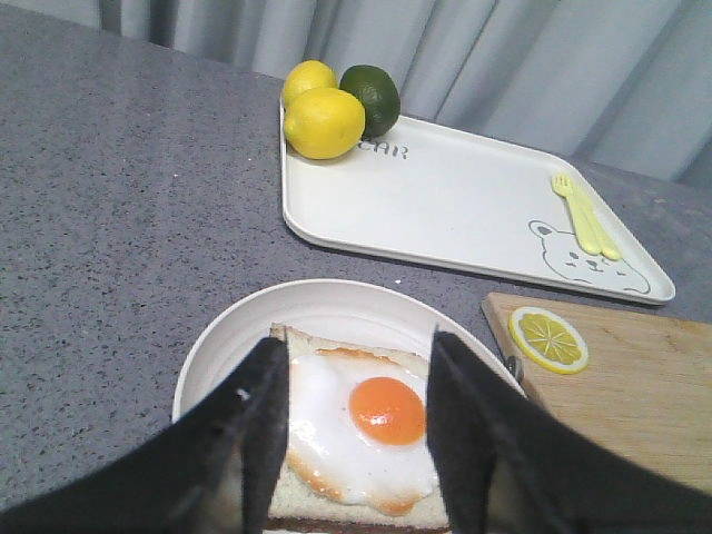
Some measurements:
measured depth of the sandwich at column 363, row 427	0.270 metres
depth difference (the spot at column 481, row 174 farther than the spot at column 485, row 441)	0.520 metres
deeper object, the spot at column 515, row 492 vs the spot at column 501, row 61	The spot at column 501, row 61
the spot at column 621, row 490 z distance from camera	0.063 metres
the spot at column 396, row 57 observed depth	0.644 metres
